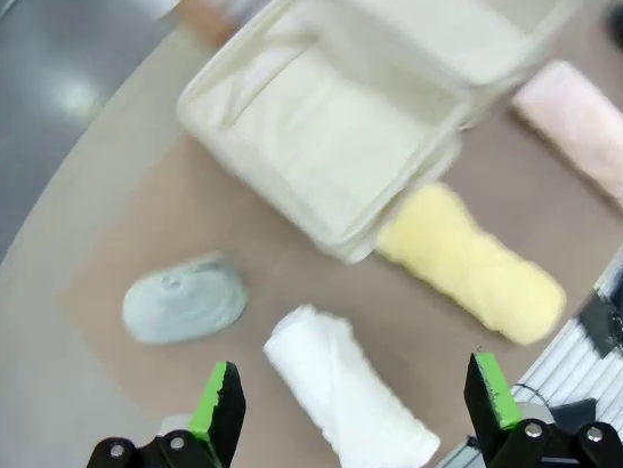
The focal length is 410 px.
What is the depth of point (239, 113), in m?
0.551
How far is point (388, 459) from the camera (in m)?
0.441
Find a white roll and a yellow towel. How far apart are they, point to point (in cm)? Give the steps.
White roll: at (374, 436), depth ≈ 43.8 cm
Yellow towel: at (433, 239), depth ≈ 45.2 cm
Gap across the image ≈ 23.3 cm
Depth gap = 45.2 - 43.8 = 1.4 cm
Total distance = sqrt(gap across the image^2 + depth gap^2) = sqrt(23.3^2 + 1.4^2) = 23.3 cm
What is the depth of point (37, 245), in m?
1.530
